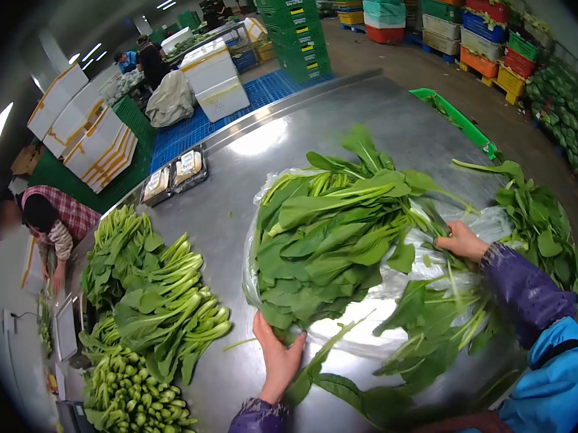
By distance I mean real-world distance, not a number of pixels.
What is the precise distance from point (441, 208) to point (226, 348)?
0.598 metres

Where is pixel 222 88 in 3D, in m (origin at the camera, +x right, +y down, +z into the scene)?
(-0.604, -1.137, 1.699)

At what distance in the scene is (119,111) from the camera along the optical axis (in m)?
1.555

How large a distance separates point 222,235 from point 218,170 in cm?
25.8

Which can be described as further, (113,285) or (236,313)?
(113,285)

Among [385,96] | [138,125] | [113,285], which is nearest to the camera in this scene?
[113,285]

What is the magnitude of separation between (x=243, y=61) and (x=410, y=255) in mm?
3216

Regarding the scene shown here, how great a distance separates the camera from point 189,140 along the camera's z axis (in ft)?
6.279

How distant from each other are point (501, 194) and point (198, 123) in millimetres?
2412

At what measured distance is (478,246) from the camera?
287 mm

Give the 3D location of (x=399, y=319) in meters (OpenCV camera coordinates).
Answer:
(0.198, 0.187, 0.337)

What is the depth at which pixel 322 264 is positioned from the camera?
12.42 inches

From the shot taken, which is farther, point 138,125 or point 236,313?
point 138,125

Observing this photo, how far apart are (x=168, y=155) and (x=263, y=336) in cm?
207.8

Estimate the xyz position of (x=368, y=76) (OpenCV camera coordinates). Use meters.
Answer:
(0.307, -0.559, 0.718)

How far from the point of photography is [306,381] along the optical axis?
338mm

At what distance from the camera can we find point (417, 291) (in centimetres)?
33.7

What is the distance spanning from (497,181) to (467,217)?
0.198 m

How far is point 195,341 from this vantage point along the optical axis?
426mm

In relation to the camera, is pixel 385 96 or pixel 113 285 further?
pixel 385 96

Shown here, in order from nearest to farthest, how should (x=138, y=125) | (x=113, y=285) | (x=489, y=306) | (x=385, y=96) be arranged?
(x=489, y=306) < (x=113, y=285) < (x=385, y=96) < (x=138, y=125)

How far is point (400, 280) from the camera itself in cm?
39.4

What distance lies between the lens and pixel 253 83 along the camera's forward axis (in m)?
2.220
